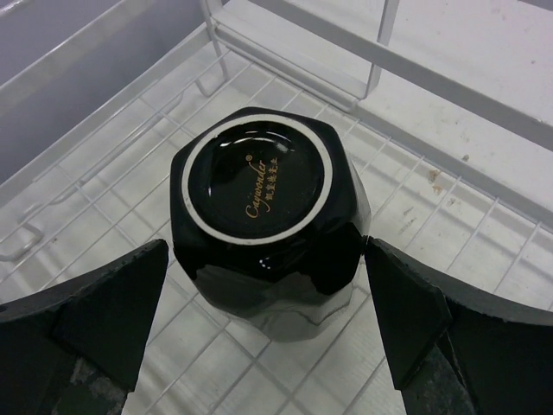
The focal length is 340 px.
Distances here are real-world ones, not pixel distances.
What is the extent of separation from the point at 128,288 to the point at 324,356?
15.0cm

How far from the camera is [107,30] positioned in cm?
23.2

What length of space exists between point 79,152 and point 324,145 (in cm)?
29.9

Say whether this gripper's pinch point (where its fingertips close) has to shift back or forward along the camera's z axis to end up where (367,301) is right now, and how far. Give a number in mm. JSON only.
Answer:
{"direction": "forward", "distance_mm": 86}

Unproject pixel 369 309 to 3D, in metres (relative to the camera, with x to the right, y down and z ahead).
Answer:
(0.060, 0.069, 0.232)

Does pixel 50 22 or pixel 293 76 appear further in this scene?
pixel 50 22

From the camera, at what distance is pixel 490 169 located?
26.5cm

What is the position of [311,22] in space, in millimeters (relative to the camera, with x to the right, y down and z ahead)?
(18, -116, 207)

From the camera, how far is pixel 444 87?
0.18m

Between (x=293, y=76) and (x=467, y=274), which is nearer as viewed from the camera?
(x=467, y=274)

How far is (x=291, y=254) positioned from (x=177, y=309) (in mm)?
182

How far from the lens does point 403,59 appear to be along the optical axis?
182 mm

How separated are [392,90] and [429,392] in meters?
0.28

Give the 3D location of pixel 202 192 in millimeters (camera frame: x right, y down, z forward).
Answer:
(-24, -5, 100)

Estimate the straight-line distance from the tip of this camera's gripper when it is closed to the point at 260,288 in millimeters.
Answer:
49

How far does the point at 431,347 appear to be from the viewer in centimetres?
8.3

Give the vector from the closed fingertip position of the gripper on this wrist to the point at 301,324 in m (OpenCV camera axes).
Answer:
(0.016, 0.024, -0.005)

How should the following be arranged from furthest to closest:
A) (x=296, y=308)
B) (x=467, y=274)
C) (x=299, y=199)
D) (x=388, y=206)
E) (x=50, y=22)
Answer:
(x=50, y=22)
(x=388, y=206)
(x=467, y=274)
(x=296, y=308)
(x=299, y=199)

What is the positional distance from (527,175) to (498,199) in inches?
3.05

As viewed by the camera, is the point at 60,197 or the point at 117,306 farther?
the point at 60,197

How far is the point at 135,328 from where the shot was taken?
0.399 ft

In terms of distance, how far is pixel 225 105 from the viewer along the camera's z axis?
0.32 metres

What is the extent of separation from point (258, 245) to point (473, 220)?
0.22 meters

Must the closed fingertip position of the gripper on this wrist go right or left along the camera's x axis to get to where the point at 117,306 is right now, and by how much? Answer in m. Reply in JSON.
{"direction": "left", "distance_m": 0.046}

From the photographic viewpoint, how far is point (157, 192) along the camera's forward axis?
0.948ft

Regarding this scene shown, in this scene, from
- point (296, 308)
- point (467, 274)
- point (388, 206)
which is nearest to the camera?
point (296, 308)

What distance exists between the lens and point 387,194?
26.7cm
